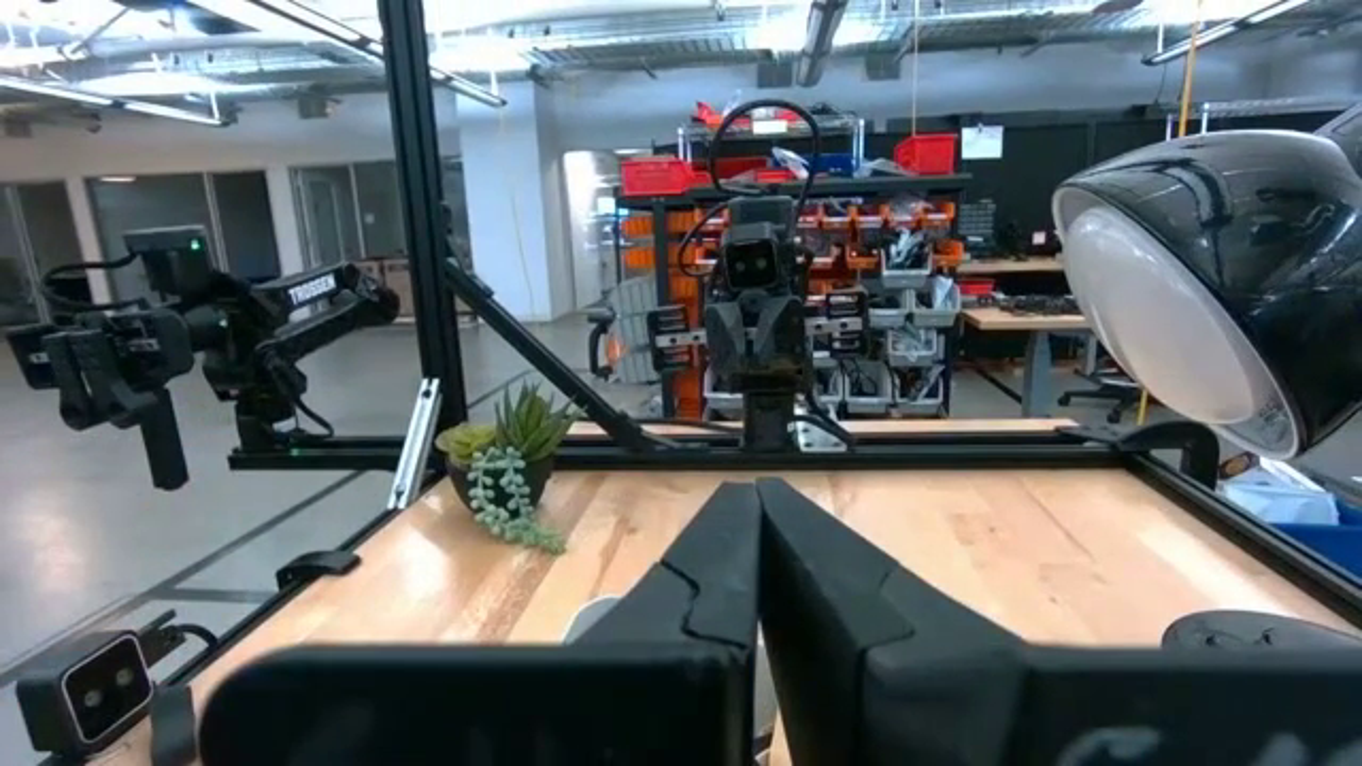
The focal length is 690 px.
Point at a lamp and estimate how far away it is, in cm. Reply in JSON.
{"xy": [1207, 224], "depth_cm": 22.6}
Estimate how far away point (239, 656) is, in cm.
44.4
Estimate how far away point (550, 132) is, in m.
5.05
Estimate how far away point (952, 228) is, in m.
2.25
